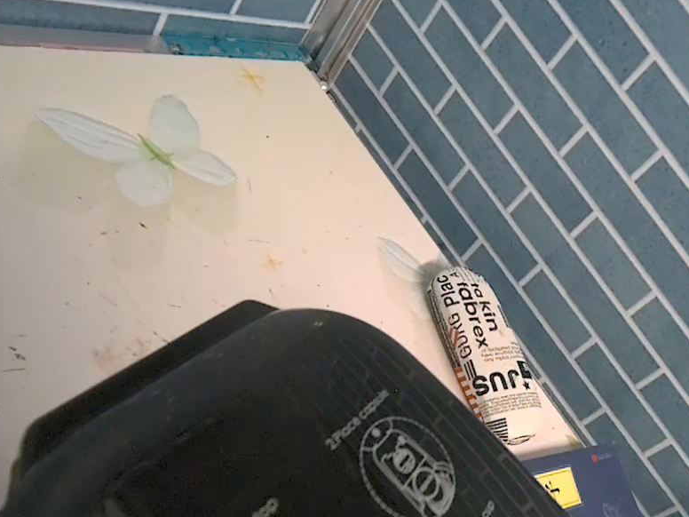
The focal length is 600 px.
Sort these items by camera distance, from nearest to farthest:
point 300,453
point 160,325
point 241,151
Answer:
1. point 300,453
2. point 160,325
3. point 241,151

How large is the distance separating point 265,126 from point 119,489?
473mm

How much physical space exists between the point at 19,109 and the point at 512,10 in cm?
37.5

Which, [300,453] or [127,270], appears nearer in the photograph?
[300,453]

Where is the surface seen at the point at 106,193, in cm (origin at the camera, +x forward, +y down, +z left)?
(43.7, -3.6, 13.9)

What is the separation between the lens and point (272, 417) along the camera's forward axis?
0.11 meters

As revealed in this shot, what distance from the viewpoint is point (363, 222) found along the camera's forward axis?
0.55 metres

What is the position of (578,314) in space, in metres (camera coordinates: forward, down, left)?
(0.565, 0.053, -0.234)

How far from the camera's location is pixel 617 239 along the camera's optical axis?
51.9 centimetres

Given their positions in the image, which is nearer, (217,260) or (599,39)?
(217,260)

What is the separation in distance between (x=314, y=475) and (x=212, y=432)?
0.02 metres

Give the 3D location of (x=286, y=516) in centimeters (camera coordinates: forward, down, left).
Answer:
(9.9, 3.8, 0.8)

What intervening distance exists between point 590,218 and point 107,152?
383mm

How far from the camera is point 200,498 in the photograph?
0.10 meters

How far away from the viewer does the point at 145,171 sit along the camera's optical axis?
0.46 m

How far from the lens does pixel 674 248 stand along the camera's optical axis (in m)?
0.48

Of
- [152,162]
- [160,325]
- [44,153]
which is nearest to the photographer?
[160,325]

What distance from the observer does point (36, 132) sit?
1.443 ft

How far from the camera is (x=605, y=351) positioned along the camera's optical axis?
55.3 cm

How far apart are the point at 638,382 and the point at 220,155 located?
419 millimetres

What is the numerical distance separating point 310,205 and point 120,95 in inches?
5.63

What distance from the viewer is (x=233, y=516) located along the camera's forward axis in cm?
9.8
